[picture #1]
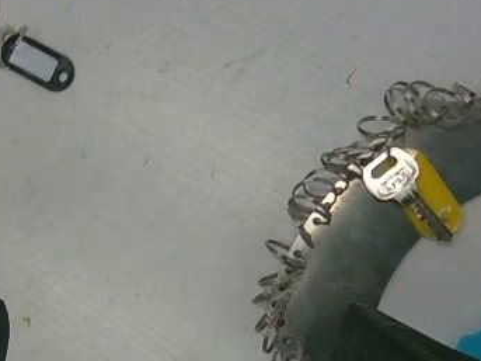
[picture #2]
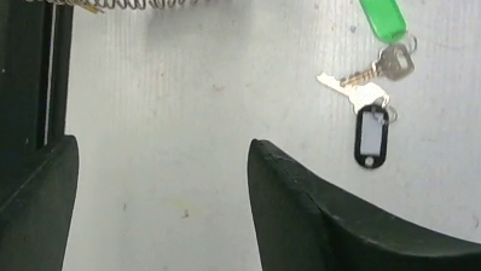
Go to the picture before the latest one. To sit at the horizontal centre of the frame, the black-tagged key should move right.
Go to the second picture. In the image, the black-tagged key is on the right.
